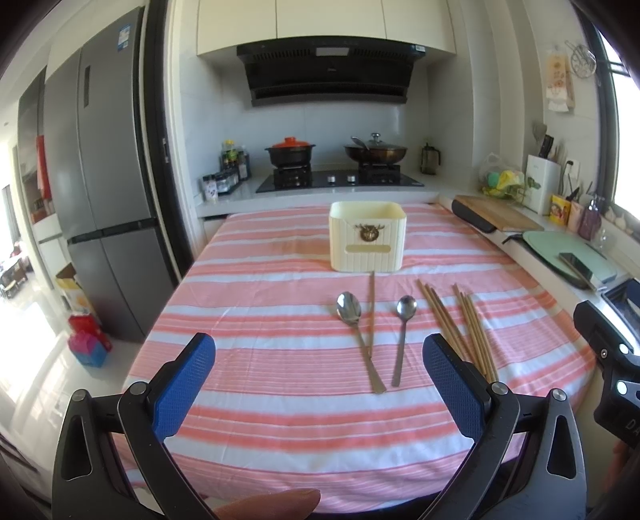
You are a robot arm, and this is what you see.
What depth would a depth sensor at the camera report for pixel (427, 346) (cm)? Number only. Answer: 10.3
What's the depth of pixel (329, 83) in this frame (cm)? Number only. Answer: 104.7
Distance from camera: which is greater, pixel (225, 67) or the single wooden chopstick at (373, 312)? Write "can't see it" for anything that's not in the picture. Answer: pixel (225, 67)
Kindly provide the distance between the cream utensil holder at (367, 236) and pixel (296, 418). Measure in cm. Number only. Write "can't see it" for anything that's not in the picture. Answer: 35.8
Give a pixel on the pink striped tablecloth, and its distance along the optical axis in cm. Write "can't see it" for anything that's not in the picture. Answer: (260, 360), 33.9cm
